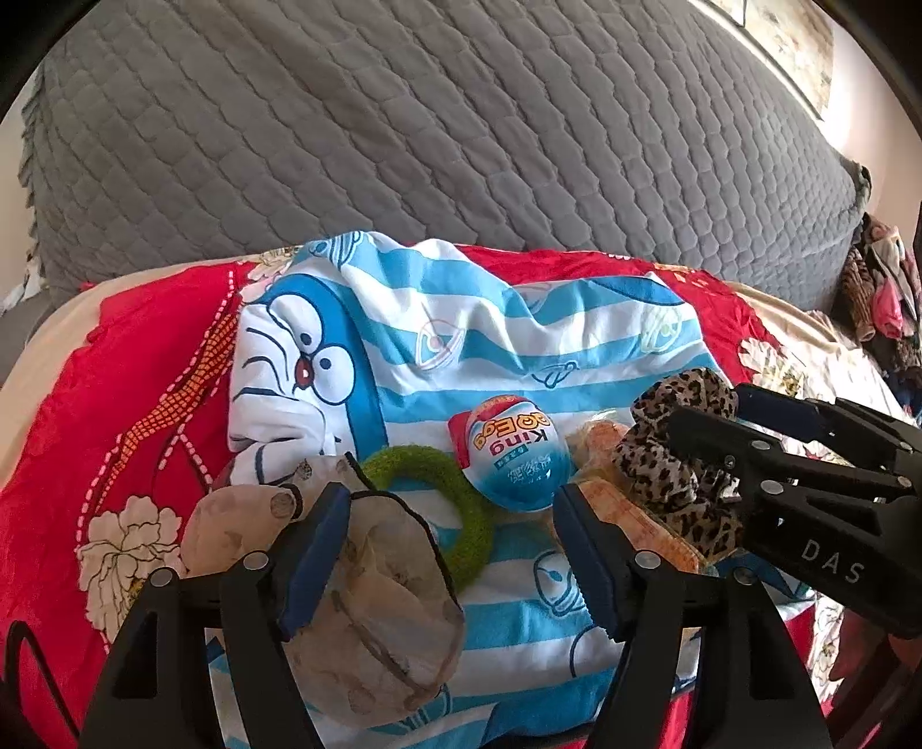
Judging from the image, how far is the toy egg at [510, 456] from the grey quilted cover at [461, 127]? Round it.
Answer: About 38 cm.
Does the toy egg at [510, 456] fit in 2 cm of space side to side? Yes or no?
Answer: no
